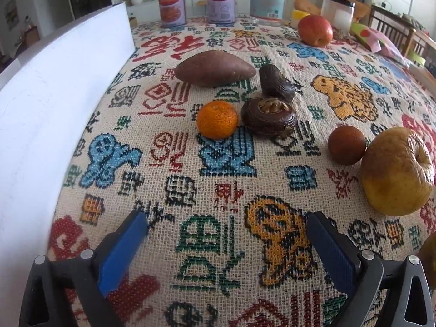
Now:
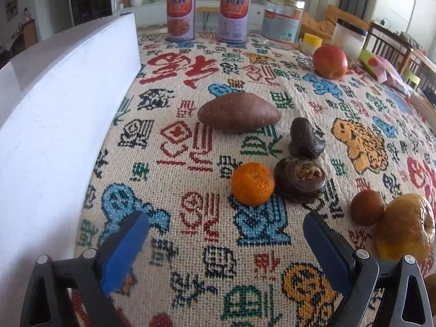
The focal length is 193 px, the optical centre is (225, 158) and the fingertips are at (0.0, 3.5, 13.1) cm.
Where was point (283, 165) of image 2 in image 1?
[248, 102]
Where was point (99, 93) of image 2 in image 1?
[93, 66]
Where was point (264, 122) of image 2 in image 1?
[235, 74]
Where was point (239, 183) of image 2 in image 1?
[201, 116]
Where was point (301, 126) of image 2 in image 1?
[266, 69]
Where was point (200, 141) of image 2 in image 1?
[178, 95]
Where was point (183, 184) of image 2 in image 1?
[157, 127]
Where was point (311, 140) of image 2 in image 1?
[277, 80]
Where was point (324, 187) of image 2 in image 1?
[293, 123]
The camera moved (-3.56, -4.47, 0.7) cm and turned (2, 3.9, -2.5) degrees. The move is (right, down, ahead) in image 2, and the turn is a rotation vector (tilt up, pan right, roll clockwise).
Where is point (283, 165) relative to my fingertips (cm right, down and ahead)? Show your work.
Same point in image 1: (248, 102)
Lens distortion: small
Without the rotation = (248, 102) rotated by (-2, -3.9, 2.5) degrees = (237, 110)
Disparity in y = 110 - 165 = -55 px
Pixels from centre = 110 - 158 = -48 px
Depth = (focal length * move down - pixels from centre * move ahead) / disparity = (193 * (-4.47) - (-48) * 0.7) / (-55) = (-862.71 - (-33.6)) / (-55) = -829.11 / (-55) = 15.1 cm
Right of the camera: about 4.7 cm
Down from the camera: about 0.5 cm
Offset = (right, down, depth) - fingertips = (4.7, 0.5, 15.1) - (0.0, 3.5, 13.1) = (4.7, -3.0, 2.0) cm
Would the fingertips close on that exact spot? no
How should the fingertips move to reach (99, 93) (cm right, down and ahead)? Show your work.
Same point in image 1: (93, 66)
Lens distortion: too large to triangulate
Estimated depth: about 15.2 cm
Right of the camera: about -12.3 cm
Down from the camera: about -6.3 cm
Offset = (right, down, depth) - fingertips = (-12.3, -6.3, 15.2) - (0.0, 3.5, 13.1) = (-12.3, -9.8, 2.1) cm
Would the fingertips close on that exact spot? no
